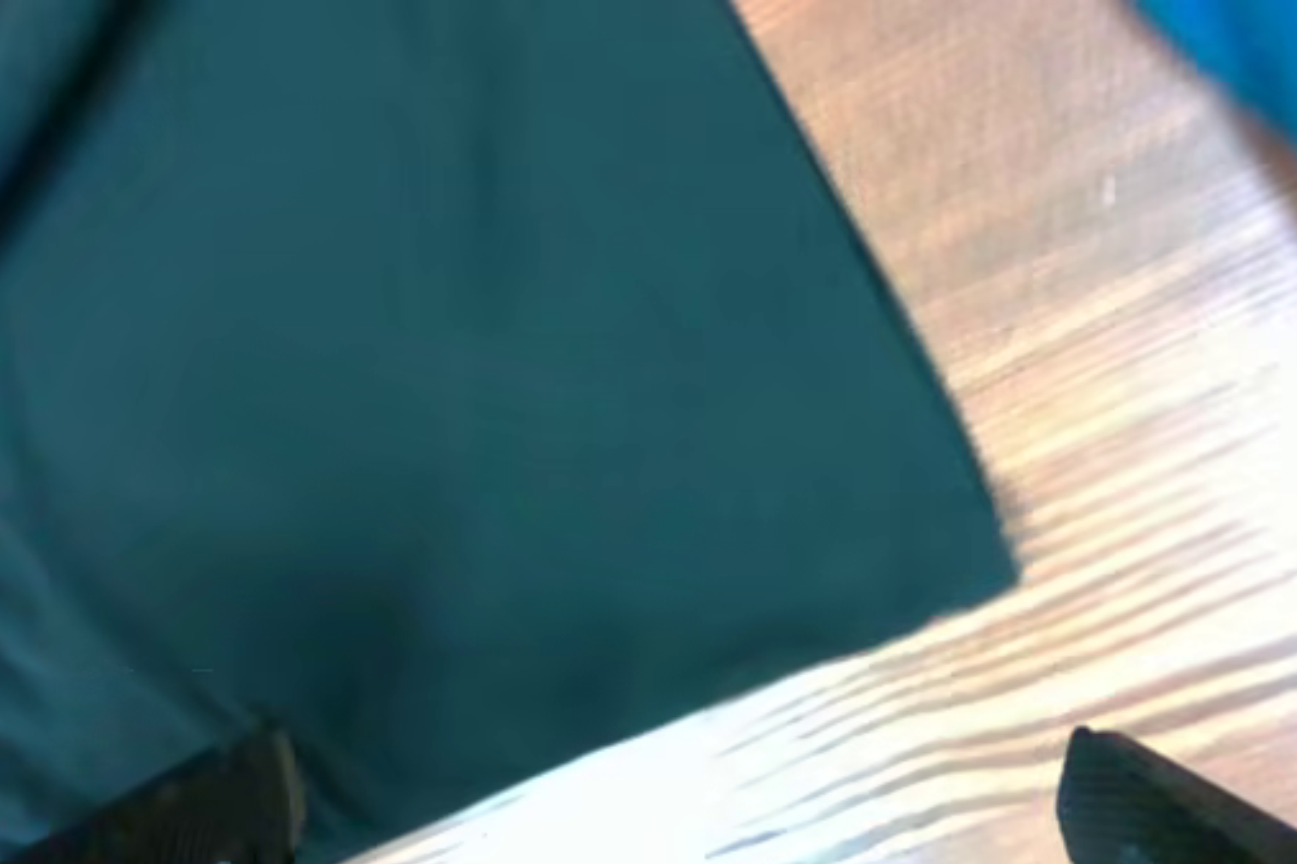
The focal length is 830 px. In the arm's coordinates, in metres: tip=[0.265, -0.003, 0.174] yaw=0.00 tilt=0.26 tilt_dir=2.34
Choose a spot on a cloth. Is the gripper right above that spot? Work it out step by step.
Cloth: pixel (434, 452)
Where the gripper would land: (806, 432)
Gap right in the image ≈ -0.136 m
Gap up in the image ≈ -0.014 m
Image right, in the arm's axes = (cos(yaw), sin(yaw)) = (cos(0.00), sin(0.00)) = (1.000, 0.000)
Image up, in the arm's axes = (-sin(yaw), cos(yaw)) = (0.000, 1.000)
Move = gap right * image right + gap up * image up = -0.136 * (1.000, 0.000) + (-0.014) * (0.000, 1.000) = (-0.136, -0.014) m
Target = tip + move = (0.265, -0.003) + (-0.136, -0.014) = (0.129, -0.017) m
Length of the move = sqrt((-0.136)^2 + (-0.014)^2) = 0.137 m
Lined up (within 0.02 m)? 0.137 >= 0.02, so no
